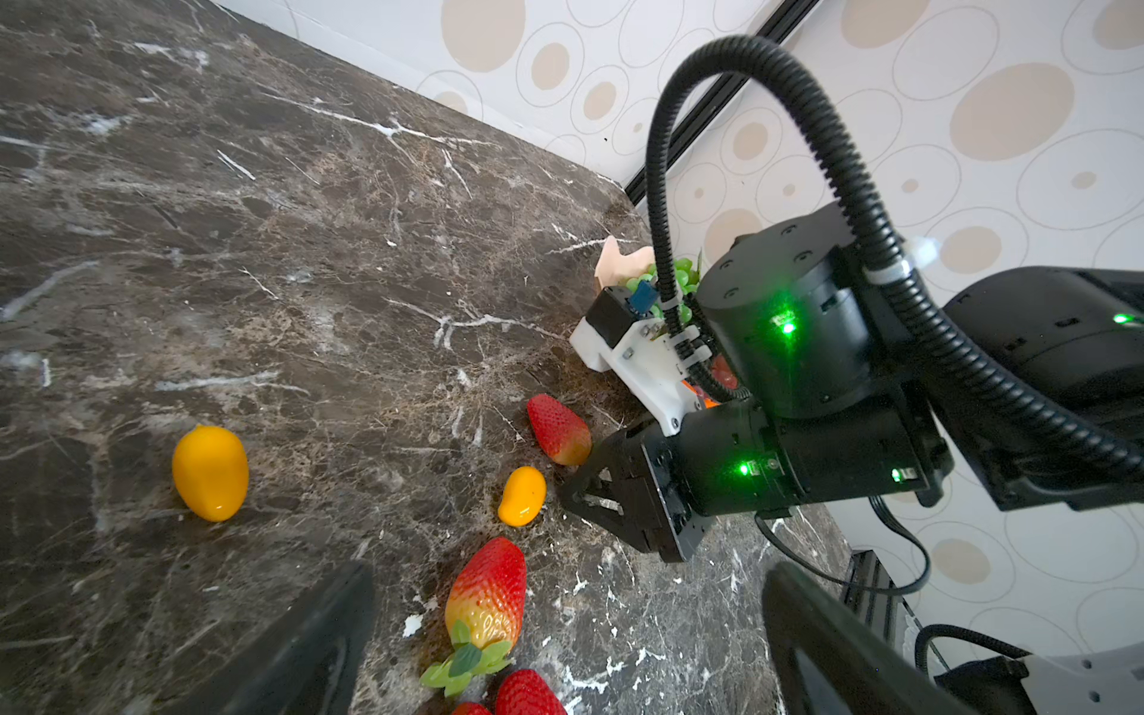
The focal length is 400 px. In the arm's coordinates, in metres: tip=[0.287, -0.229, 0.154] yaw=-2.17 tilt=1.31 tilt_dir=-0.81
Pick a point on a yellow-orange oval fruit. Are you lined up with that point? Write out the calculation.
Yellow-orange oval fruit: at (208, 463)
Spot straight below the gripper: (360, 676)
Gap right in the image ≈ -0.089 m
Gap up in the image ≈ 0.057 m
Image right, in the arm's axes = (cos(yaw), sin(yaw)) = (cos(-2.17), sin(-2.17)) = (-0.564, -0.826)
Image up, in the arm's axes = (-sin(yaw), cos(yaw)) = (0.826, -0.564)
Move = gap right * image right + gap up * image up = -0.089 * (-0.564, -0.826) + 0.057 * (0.826, -0.564) = (0.097, 0.041) m
Goal = tip + move = (0.287, -0.229) + (0.097, 0.041) = (0.384, -0.188) m
Distance to move = sqrt(0.097^2 + 0.041^2) = 0.105 m
Lined up (within 0.02 m)? 0.105 >= 0.02, so no
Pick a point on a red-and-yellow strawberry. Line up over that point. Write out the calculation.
Red-and-yellow strawberry: at (486, 597)
Spot straight below the gripper: (360, 676)
Gap right in the image ≈ 0.042 m
Gap up in the image ≈ 0.030 m
Image right, in the arm's axes = (cos(yaw), sin(yaw)) = (cos(-2.17), sin(-2.17)) = (-0.564, -0.826)
Image up, in the arm's axes = (-sin(yaw), cos(yaw)) = (0.826, -0.564)
Move = gap right * image right + gap up * image up = 0.042 * (-0.564, -0.826) + 0.030 * (0.826, -0.564) = (0.001, -0.052) m
Goal = tip + move = (0.287, -0.229) + (0.001, -0.052) = (0.288, -0.281) m
Distance to move = sqrt(0.001^2 + (-0.052)^2) = 0.052 m
Lined up before the move (within 0.02 m)? 0.052 >= 0.02, so no
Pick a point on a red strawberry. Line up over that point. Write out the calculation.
Red strawberry: at (562, 430)
Spot straight below the gripper: (360, 676)
Gap right in the image ≈ 0.088 m
Gap up in the image ≈ 0.141 m
Image right, in the arm's axes = (cos(yaw), sin(yaw)) = (cos(-2.17), sin(-2.17)) = (-0.564, -0.826)
Image up, in the arm's axes = (-sin(yaw), cos(yaw)) = (0.826, -0.564)
Move = gap right * image right + gap up * image up = 0.088 * (-0.564, -0.826) + 0.141 * (0.826, -0.564) = (0.067, -0.152) m
Goal = tip + move = (0.287, -0.229) + (0.067, -0.152) = (0.354, -0.381) m
Distance to move = sqrt(0.067^2 + (-0.152)^2) = 0.166 m
Lined up before the move (within 0.02 m)? 0.166 >= 0.02, so no
